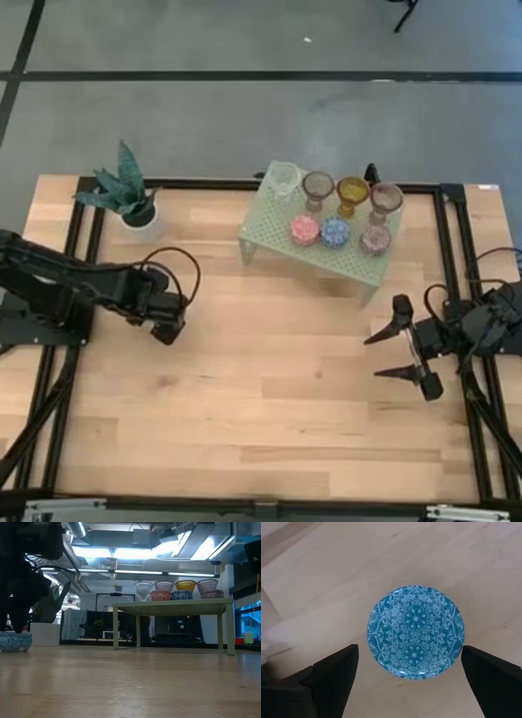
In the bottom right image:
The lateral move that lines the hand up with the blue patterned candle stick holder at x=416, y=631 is 0.4 cm right.
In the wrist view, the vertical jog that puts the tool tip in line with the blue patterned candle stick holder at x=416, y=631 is 1.2 cm up.
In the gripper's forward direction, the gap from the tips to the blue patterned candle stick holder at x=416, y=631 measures 0.6 cm.
